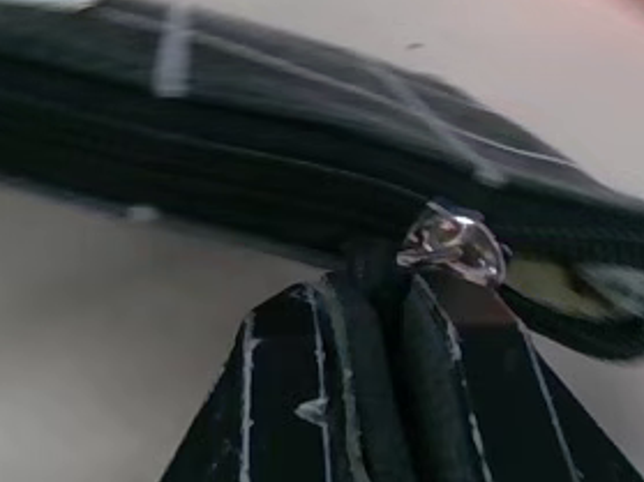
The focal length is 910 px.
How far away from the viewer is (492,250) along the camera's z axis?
0.098m

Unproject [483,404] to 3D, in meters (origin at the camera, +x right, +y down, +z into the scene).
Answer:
(0.012, 0.012, 0.069)

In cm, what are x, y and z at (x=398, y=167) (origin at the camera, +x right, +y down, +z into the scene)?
(0.8, -0.8, 10.2)

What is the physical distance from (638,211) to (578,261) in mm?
12

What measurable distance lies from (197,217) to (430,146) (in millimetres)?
28

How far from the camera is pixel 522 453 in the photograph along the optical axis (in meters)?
0.066

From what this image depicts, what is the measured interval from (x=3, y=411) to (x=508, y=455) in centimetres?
11.4

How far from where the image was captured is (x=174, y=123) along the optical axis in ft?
0.311

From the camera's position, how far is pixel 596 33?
10.21 inches

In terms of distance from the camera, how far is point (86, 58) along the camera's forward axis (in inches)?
3.74

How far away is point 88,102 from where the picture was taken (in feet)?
0.304

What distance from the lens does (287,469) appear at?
64 millimetres

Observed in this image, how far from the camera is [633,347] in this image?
121 millimetres

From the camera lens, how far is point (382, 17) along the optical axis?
0.800ft

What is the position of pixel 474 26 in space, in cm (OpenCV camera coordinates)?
(4.2, -5.9, 25.0)
